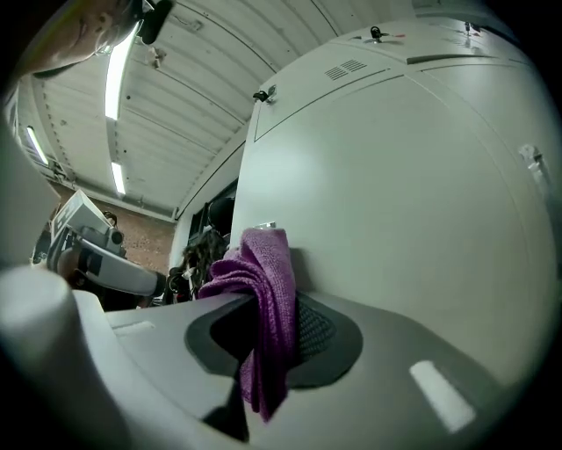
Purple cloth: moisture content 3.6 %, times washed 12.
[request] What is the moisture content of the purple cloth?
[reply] 3.6 %
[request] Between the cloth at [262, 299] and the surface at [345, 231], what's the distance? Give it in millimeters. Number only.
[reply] 76
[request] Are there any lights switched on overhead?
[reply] Yes, there are lit strip lights on the ceiling.
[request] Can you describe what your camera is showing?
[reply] A purple cloth hangs at my gripper in front of a large pale panelled surface, with strip lights on a ribbed ceiling, some equipment in the background and part of a person's face at the upper left.
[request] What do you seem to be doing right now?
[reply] I seem to be holding a purple cloth up near a large pale cabinet-like surface, perhaps to wipe it.
